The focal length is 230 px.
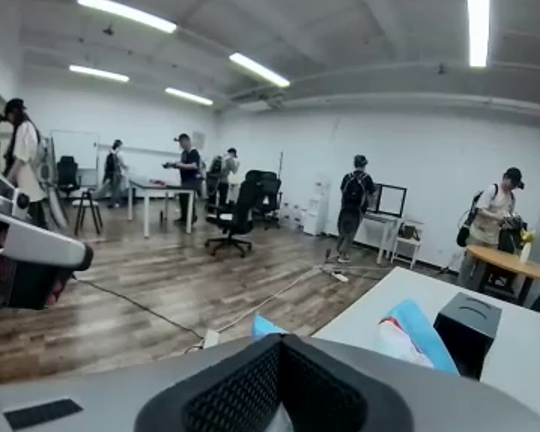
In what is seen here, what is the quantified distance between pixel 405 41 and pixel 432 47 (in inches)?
18.26

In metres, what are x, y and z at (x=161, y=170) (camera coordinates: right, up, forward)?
(-2.964, 1.237, 5.890)

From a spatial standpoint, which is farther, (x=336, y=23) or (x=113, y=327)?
(x=336, y=23)

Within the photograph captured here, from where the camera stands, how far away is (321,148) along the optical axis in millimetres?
4626

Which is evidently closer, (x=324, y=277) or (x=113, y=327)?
(x=113, y=327)

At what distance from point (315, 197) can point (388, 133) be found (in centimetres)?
185.4

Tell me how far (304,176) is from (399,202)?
221.4 centimetres

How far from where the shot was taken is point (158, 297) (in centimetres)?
172.3

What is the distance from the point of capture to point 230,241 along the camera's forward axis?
3.120m

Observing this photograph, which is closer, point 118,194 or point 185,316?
point 185,316

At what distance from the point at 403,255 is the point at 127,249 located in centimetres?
416.2

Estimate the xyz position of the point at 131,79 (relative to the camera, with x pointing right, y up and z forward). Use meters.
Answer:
(-3.220, 3.164, 4.410)

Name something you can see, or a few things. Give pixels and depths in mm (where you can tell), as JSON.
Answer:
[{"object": "box", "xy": [467, 327], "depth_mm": 398}, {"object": "packet", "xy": [418, 336]}]

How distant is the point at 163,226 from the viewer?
145.56 inches

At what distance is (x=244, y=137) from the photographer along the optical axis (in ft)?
20.305

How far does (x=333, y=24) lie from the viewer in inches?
114.81

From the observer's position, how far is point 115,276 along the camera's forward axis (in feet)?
6.225

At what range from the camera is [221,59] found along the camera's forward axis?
163.12 inches
